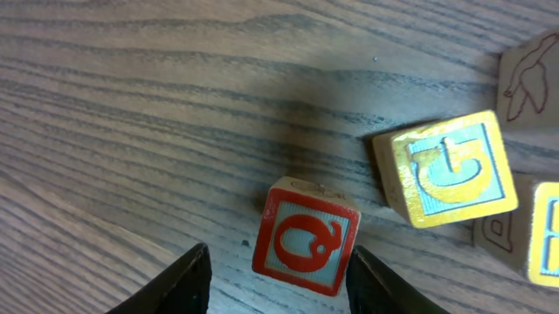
Which direction should a lid resting on the pale block @ (528, 70) be shifted in the image to cover the wooden block @ (309, 223) instead, left or right?
Options: left | right
Answer: left
If the image were rotated 90 degrees counterclockwise, would the wooden block @ (309, 223) be below or above the pale block @ (528, 70)?
Options: below | above
Answer: below
